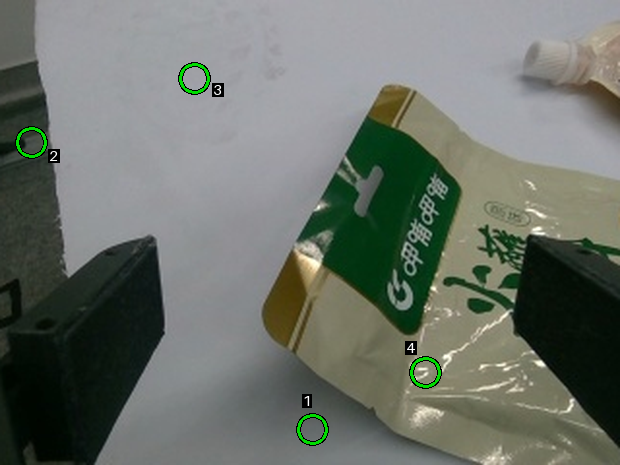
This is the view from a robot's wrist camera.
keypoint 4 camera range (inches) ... 5
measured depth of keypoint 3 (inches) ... 9
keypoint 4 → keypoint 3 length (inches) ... 8
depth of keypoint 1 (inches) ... 5
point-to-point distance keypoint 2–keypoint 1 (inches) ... 50
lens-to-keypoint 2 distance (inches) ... 43
